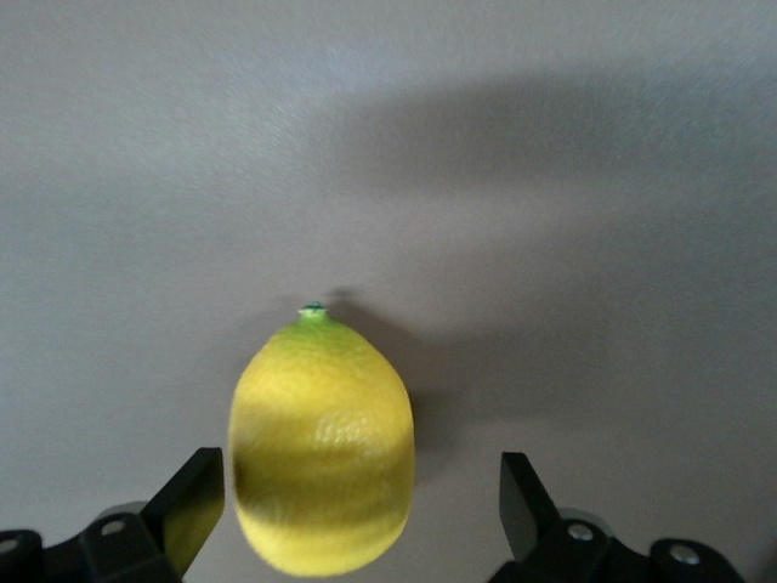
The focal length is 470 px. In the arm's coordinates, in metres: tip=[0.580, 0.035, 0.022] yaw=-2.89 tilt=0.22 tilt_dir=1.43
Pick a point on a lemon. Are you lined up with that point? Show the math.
Lemon: at (322, 450)
Going straight down, the gripper lands at: (362, 474)
Offset right in the image ≈ -0.007 m
Offset up in the image ≈ 0.028 m
Image right, in the arm's axes = (cos(yaw), sin(yaw)) = (cos(-2.89), sin(-2.89)) = (-0.969, -0.249)
Image up, in the arm's axes = (-sin(yaw), cos(yaw)) = (0.249, -0.969)
Move = offset right · image right + offset up · image up = -0.007 · (-0.969, -0.249) + 0.028 · (0.249, -0.969) = (0.014, -0.025) m
Goal = tip + move = (0.580, 0.035) + (0.014, -0.025) = (0.594, 0.010) m
Distance to move = √(0.014² + (-0.025)²) = 0.029 m
Lined up (within 0.02 m)? 0.029 ≥ 0.02, so no
